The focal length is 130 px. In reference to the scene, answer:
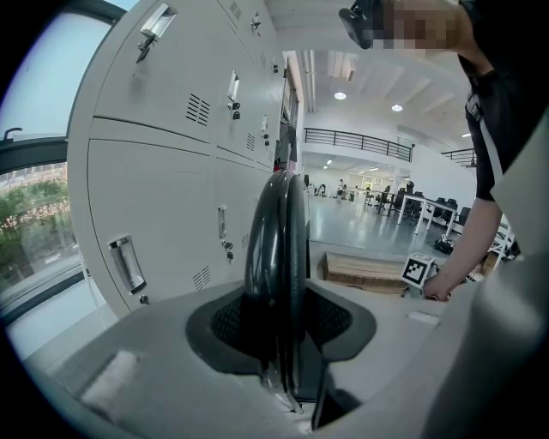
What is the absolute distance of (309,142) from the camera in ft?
21.721

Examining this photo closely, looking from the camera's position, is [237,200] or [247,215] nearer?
[237,200]

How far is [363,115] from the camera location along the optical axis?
525.2 cm

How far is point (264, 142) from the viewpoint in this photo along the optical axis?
0.631m

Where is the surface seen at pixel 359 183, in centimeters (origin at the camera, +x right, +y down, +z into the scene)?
(453.1, -173.3, 636.1)

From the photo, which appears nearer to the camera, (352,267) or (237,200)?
(237,200)

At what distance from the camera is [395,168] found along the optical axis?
554.8 centimetres

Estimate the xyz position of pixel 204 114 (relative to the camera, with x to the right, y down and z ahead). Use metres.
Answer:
(-0.173, -0.237, 0.237)

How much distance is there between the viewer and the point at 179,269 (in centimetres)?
24.5

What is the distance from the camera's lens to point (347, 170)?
651.3 cm

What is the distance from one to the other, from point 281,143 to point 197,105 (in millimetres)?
1481

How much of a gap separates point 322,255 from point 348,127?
754.7cm

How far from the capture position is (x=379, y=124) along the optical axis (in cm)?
514.7

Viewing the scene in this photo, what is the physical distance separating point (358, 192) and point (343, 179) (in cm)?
130.0

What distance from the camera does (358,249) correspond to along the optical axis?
127.3 centimetres

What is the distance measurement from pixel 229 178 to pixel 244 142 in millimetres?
160

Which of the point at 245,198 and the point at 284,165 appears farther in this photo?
the point at 284,165

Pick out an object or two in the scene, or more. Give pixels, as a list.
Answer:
- black bar (277, 240)
